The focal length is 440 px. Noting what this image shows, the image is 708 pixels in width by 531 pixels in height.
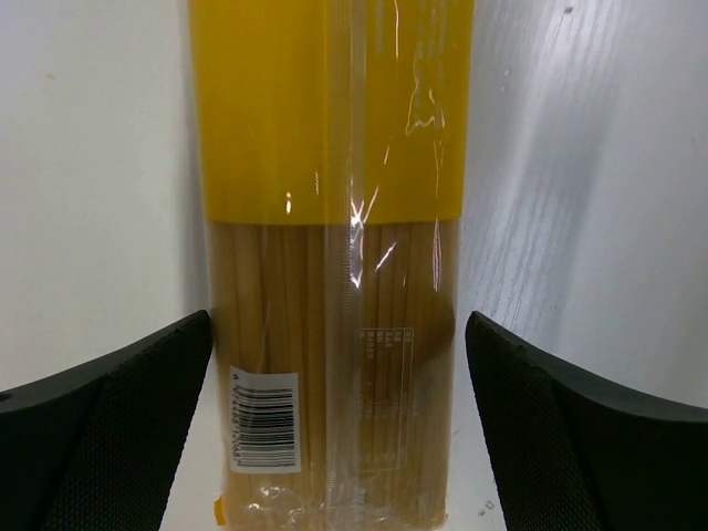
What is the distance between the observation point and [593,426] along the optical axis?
2.64 inches

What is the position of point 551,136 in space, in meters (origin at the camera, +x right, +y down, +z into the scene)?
(0.066, -0.044, 0.144)

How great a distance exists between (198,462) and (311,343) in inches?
3.66

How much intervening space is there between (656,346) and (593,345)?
2.4 centimetres

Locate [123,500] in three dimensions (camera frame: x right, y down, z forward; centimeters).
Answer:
(-5.0, 5.0, 9.3)

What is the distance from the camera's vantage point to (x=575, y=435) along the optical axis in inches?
2.85

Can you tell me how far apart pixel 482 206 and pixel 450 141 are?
0.034 meters

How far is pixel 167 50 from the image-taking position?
139 mm

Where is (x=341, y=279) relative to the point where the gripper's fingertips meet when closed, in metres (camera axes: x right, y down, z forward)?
(0.002, -0.014, -0.023)

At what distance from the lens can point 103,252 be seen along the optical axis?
15.7 centimetres

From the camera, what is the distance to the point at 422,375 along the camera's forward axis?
0.459 feet

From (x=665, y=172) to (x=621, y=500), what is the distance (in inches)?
4.94

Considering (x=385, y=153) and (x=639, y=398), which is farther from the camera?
(x=385, y=153)

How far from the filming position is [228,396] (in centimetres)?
13.9

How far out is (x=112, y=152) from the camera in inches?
5.82

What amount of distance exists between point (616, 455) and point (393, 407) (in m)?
0.085

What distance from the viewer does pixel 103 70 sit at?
0.141 meters

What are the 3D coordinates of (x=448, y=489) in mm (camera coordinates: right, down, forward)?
(40, 93, 182)

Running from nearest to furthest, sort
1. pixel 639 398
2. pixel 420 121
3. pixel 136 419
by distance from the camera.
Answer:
pixel 639 398 < pixel 136 419 < pixel 420 121

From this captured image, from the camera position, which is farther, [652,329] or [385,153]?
[652,329]

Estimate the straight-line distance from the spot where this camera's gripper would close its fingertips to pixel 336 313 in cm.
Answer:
2.1

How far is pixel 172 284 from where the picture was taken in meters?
0.160

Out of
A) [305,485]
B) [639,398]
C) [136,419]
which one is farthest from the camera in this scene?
[305,485]

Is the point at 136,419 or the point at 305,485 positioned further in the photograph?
the point at 305,485

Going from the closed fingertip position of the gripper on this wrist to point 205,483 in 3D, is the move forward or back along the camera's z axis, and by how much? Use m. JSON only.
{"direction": "forward", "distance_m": 0.034}

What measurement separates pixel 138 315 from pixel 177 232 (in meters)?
0.037

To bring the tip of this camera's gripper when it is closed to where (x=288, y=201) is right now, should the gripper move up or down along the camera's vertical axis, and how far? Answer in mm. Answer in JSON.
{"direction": "up", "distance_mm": 35}
